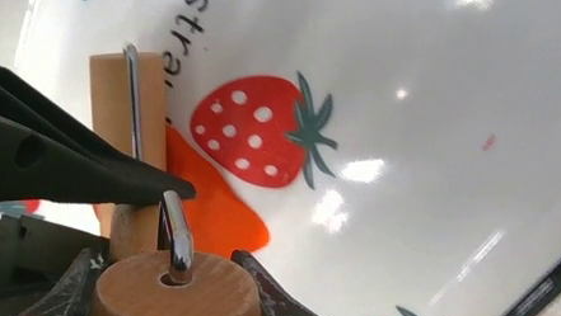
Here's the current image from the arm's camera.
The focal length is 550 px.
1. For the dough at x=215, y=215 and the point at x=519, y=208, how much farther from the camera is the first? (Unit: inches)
2.1
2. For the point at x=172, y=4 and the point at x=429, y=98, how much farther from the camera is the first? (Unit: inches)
1.3
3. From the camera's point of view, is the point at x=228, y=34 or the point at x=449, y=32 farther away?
point at x=228, y=34
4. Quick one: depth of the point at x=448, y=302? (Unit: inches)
8.3
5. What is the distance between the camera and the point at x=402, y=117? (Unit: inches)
7.9
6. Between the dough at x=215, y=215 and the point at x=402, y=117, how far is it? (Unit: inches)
3.6
